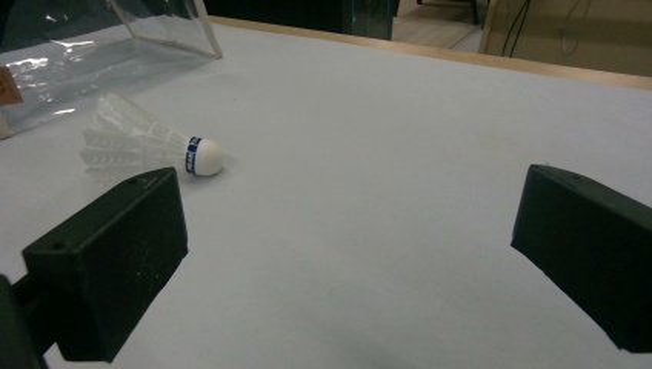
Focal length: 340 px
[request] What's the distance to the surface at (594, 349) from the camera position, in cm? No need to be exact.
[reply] 14 centimeters.
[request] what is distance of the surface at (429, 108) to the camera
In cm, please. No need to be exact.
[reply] 31 centimeters.
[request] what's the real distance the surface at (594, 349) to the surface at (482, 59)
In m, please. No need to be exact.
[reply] 0.36 meters.
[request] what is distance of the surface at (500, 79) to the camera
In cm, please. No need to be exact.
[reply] 35 centimeters.
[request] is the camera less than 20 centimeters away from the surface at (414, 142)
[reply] No.
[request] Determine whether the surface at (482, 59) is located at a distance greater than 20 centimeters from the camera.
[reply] Yes.
